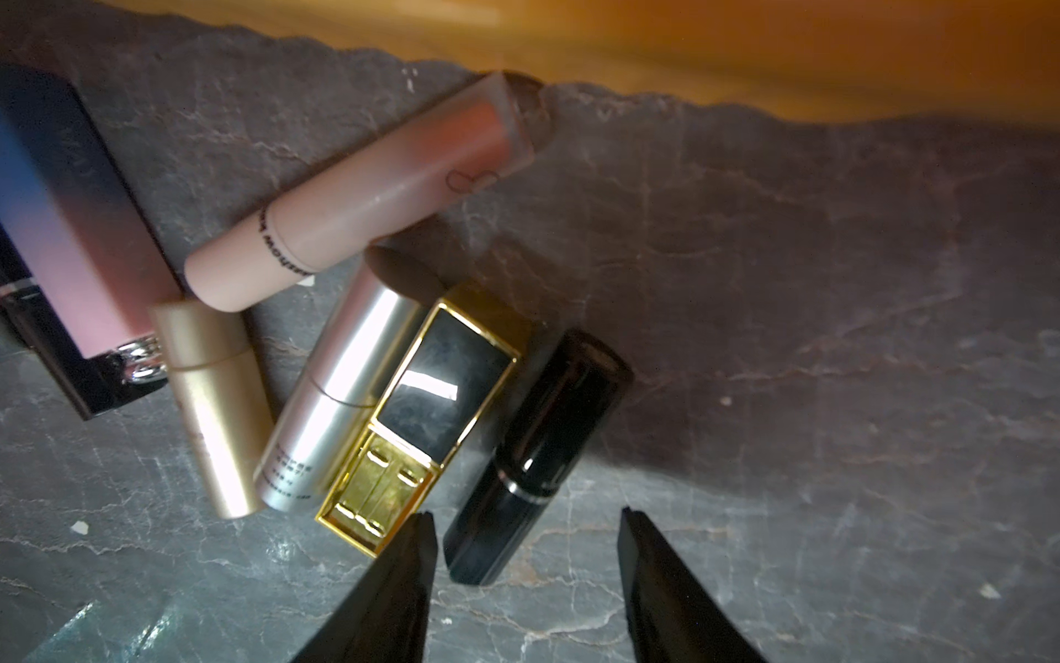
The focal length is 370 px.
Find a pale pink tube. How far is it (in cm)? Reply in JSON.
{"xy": [465, 143], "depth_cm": 7.9}
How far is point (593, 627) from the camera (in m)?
0.132
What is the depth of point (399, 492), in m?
0.100
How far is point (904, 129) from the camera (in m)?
0.081
